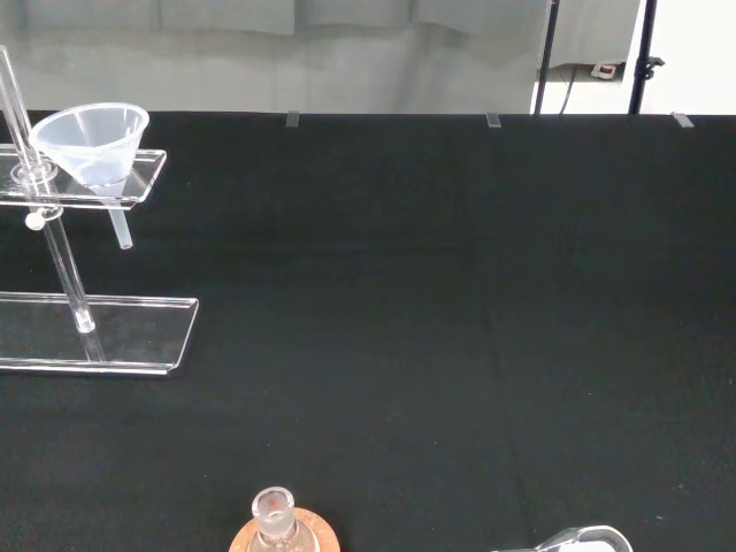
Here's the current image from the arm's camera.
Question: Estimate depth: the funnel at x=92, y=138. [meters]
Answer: Approximately 0.566 metres

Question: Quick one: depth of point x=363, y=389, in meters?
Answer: Approximately 0.645 metres

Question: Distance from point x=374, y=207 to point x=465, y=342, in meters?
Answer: Approximately 0.252 metres

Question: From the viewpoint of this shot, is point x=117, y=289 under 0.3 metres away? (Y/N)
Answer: N

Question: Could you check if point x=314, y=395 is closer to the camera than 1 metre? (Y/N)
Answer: Y

